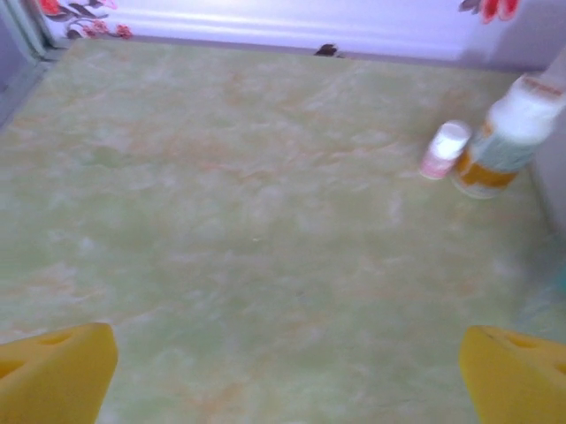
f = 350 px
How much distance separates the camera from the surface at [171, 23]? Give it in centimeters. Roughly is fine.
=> 47 cm
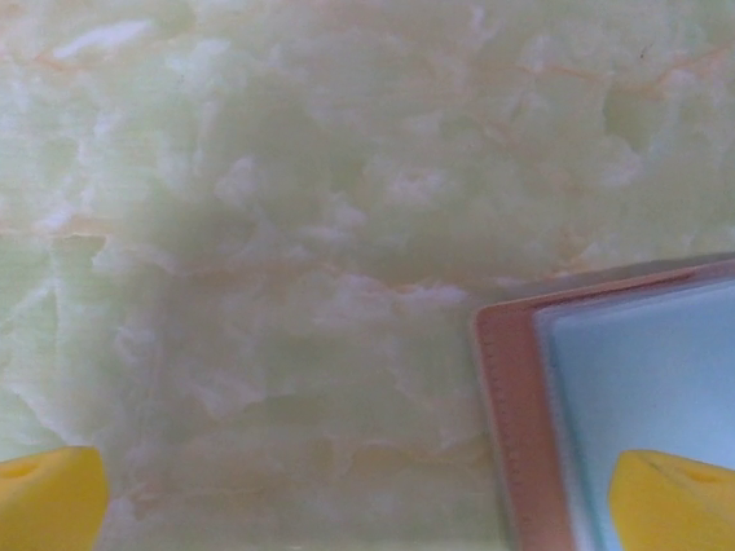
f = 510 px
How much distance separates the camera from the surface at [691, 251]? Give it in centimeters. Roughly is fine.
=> 14 cm
